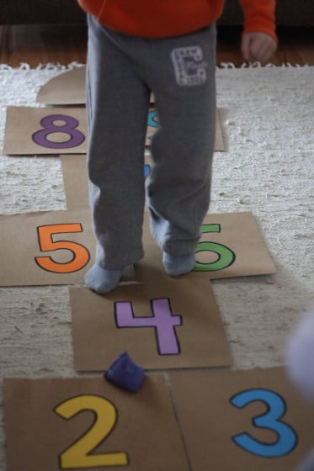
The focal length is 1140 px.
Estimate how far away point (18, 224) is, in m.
2.622
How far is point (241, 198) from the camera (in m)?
2.764
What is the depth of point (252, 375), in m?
2.211
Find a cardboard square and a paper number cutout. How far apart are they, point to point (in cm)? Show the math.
Cardboard square: pixel (149, 326), depth ≈ 232.3 cm
Paper number cutout: pixel (92, 435), depth ≈ 207.1 cm
Offset across the image ≈ 20.5 cm
Depth offset = 232.3 − 207.1 = 25.2 cm
Straight-line distance = √(offset across the image² + depth offset²) = √(20.5² + 25.2²) = 32.5 cm
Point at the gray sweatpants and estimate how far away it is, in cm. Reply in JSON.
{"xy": [127, 140], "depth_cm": 223.8}
